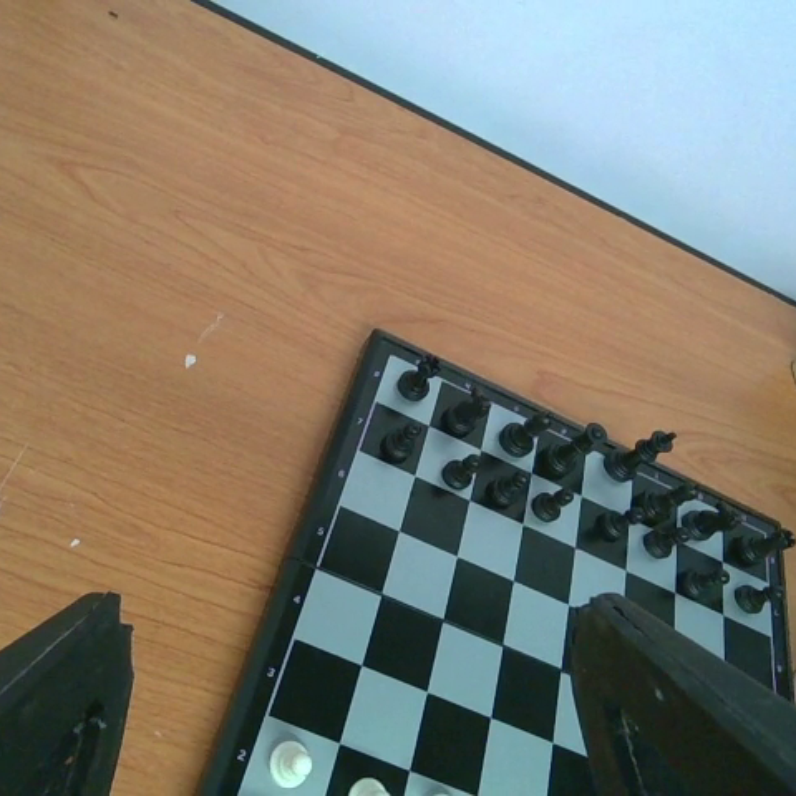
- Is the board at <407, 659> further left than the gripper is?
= no
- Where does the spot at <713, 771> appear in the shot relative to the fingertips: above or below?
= below
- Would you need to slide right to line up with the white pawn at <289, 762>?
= no
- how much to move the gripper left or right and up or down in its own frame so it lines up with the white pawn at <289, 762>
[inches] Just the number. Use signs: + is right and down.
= (-0.9, 6.3)
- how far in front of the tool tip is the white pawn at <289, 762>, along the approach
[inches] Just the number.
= 3.7
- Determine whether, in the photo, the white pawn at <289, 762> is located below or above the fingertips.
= below
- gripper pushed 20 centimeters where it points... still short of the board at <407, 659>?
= no
